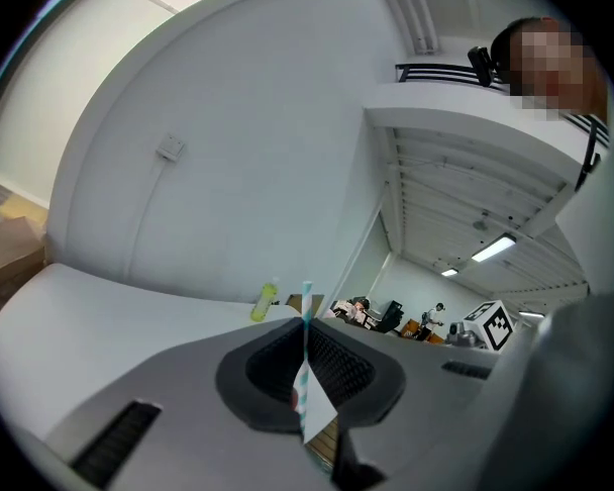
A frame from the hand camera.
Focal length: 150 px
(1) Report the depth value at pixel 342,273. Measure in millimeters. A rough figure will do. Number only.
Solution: 1797
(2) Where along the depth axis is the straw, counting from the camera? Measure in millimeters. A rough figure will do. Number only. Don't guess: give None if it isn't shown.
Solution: 98
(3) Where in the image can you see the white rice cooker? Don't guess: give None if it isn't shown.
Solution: None
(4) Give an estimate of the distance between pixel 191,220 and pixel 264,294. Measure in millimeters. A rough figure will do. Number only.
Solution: 401
